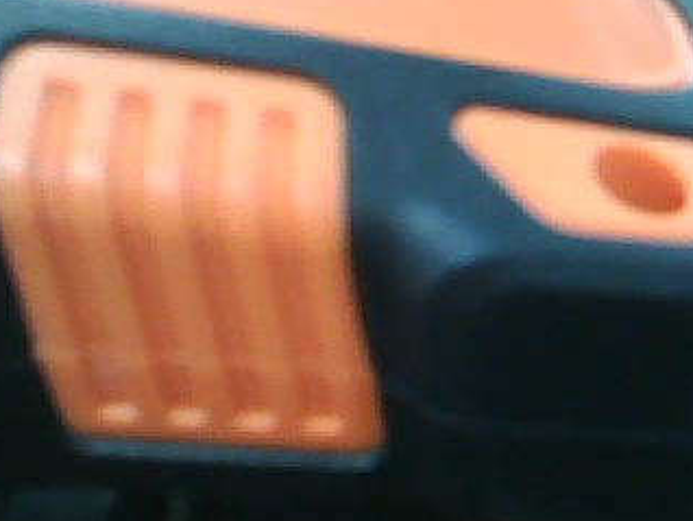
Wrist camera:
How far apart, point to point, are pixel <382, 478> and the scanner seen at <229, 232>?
approximately 2.0 cm

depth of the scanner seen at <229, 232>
approximately 6.1 cm

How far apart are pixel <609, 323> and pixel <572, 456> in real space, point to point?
approximately 1.0 cm

